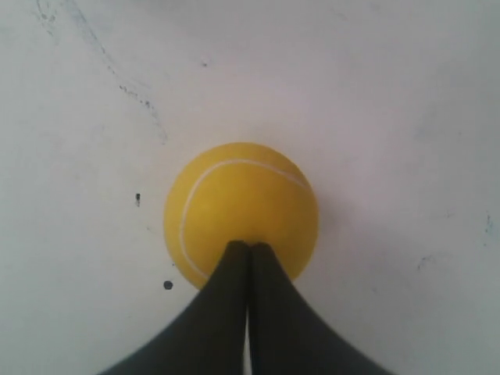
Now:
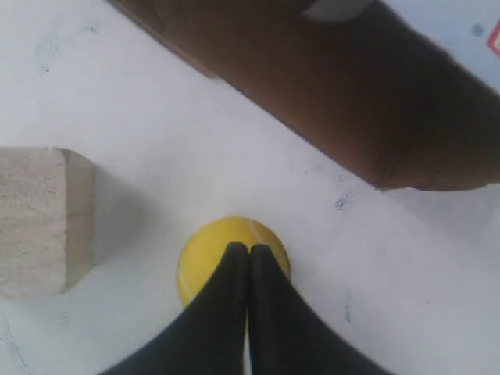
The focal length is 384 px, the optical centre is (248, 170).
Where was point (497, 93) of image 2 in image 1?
out of view
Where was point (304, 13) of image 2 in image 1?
out of view
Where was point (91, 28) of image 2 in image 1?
out of view
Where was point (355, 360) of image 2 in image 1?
on the gripper
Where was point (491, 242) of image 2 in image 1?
out of view
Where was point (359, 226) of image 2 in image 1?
out of view
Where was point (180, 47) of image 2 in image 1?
out of view
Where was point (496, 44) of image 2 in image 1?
out of view
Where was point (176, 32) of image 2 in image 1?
out of view
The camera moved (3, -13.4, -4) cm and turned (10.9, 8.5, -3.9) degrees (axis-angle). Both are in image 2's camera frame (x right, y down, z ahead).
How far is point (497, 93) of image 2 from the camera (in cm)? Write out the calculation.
Same point in image 1: out of view, so can't triangulate
Depth by eye ~ 11.5 cm
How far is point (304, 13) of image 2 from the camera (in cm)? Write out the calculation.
Same point in image 1: out of view, so can't triangulate
Depth by eye ~ 24.4 cm
